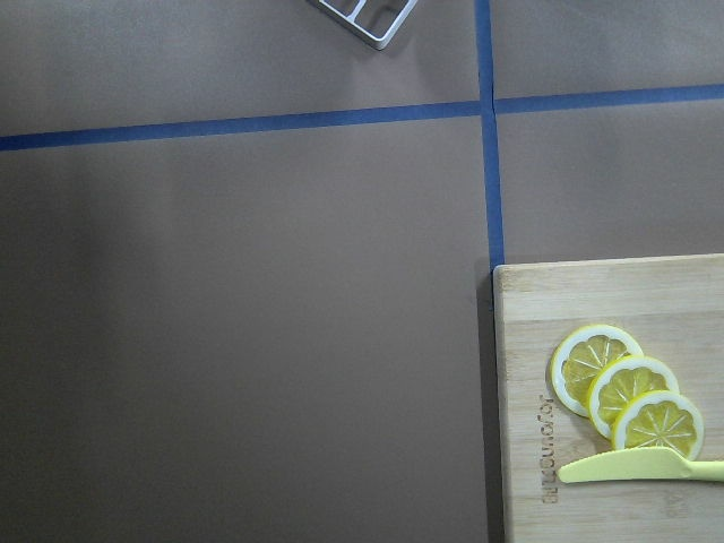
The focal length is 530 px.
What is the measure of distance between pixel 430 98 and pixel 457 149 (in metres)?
0.039

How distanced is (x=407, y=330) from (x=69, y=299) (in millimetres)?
230

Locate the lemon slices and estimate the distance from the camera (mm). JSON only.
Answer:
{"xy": [622, 390], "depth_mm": 322}

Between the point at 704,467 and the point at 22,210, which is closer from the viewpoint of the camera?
the point at 704,467

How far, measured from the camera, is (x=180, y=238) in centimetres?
35.5

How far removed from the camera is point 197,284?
355 mm

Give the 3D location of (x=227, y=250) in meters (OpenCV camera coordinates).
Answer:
(-0.091, -0.016, 0.354)

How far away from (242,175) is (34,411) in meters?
0.215

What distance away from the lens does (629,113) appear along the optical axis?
34.6 centimetres

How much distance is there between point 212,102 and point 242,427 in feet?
0.720

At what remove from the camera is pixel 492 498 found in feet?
1.142

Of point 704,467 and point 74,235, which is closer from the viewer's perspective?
point 704,467

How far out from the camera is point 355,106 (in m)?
0.352

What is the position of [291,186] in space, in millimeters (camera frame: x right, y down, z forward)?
(-48, -59, 353)

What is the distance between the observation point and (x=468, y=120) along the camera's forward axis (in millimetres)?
350

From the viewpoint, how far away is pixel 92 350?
0.357 m

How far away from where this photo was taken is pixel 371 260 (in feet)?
1.154
